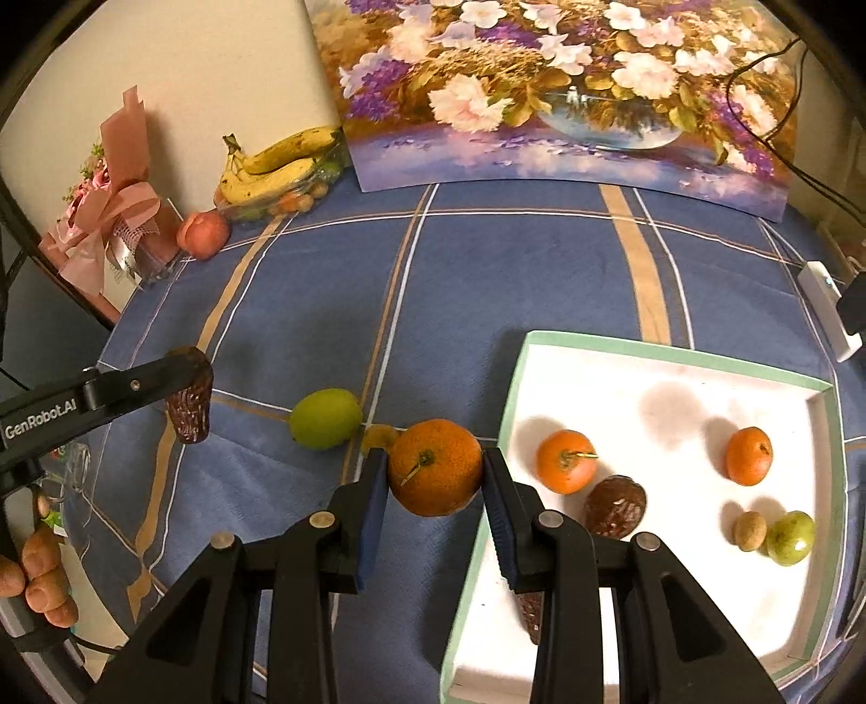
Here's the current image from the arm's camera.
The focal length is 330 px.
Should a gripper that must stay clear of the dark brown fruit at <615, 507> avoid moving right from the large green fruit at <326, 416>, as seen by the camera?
Yes.

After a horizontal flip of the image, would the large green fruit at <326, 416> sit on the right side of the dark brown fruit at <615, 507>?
Yes.

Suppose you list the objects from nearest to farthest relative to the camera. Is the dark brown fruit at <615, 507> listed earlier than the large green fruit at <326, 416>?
Yes.

